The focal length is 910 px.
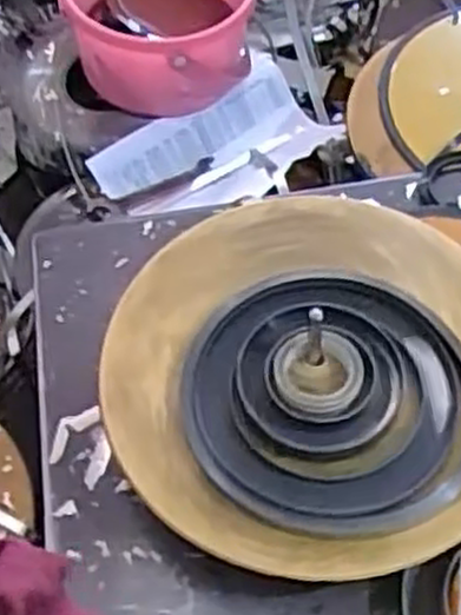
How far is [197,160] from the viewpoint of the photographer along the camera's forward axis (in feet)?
3.445

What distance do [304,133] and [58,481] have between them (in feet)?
2.028

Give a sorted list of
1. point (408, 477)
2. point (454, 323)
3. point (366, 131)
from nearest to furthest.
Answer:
point (408, 477) → point (454, 323) → point (366, 131)

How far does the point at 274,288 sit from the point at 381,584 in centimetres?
21.0

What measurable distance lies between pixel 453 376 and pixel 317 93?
653mm

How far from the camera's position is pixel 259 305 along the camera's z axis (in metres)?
0.640

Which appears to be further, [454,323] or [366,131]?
[366,131]

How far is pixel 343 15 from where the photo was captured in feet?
3.959

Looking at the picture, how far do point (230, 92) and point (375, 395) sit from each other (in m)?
0.571

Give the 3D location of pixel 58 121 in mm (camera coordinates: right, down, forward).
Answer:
(-205, -222, 1075)

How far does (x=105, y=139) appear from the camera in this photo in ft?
3.424

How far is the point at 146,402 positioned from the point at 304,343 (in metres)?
0.113

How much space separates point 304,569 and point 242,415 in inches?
4.20

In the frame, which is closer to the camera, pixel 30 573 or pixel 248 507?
pixel 30 573

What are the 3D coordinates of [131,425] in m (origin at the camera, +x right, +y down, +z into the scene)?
(-0.065, 0.077, 0.599)

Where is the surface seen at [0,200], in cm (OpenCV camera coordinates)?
(-30.5, -14.2, 120.4)

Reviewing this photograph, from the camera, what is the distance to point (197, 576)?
23.61 inches

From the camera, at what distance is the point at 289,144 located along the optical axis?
3.553ft

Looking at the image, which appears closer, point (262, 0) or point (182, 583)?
point (182, 583)

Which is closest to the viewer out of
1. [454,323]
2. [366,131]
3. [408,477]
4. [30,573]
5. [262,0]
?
[30,573]

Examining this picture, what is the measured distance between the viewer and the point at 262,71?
3.647 ft

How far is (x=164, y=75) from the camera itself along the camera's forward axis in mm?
981

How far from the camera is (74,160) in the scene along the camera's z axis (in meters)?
1.036
